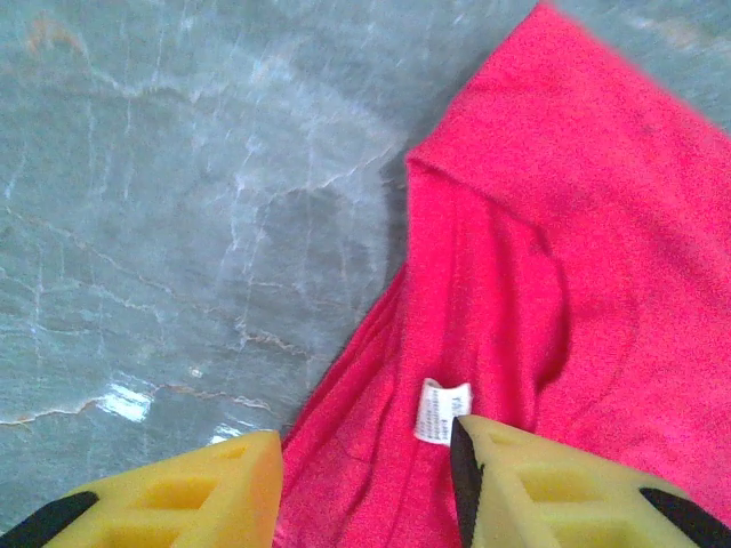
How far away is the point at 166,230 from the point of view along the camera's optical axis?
0.17m

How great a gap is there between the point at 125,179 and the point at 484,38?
14.6 centimetres

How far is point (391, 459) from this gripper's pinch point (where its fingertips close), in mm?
85

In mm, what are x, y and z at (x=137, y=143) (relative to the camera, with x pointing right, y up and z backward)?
(-80, 48, -161)

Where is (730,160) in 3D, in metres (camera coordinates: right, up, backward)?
(0.151, 0.047, -0.181)

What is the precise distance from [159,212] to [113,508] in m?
0.12

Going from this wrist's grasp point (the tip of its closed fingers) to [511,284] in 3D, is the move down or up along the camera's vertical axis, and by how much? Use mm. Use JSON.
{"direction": "up", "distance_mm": 31}

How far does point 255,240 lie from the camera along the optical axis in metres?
0.17

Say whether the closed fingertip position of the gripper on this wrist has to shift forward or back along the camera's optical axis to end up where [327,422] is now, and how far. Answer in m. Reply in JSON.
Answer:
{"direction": "forward", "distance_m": 0.083}

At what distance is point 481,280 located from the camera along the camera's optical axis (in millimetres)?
170

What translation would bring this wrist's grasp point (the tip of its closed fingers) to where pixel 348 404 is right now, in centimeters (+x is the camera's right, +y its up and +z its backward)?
(-0.6, -1.6, -8.4)

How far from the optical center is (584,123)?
169 millimetres

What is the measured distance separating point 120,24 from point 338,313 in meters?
0.13

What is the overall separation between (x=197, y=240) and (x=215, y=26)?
77mm

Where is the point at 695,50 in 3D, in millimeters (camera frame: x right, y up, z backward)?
(139, 93, -185)

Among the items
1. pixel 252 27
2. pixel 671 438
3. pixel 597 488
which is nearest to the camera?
pixel 597 488

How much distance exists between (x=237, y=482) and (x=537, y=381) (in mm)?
140

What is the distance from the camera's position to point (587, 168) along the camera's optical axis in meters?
0.17

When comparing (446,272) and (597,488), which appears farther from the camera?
(446,272)

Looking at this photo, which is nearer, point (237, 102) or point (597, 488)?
point (597, 488)

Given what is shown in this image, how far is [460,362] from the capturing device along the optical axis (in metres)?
0.17

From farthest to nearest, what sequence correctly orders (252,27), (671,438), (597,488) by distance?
(671,438), (252,27), (597,488)

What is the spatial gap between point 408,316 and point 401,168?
58 millimetres

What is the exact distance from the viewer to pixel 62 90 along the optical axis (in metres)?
0.15

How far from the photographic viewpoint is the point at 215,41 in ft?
0.53

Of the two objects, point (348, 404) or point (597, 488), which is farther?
point (348, 404)

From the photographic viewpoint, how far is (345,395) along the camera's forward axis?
0.581 ft
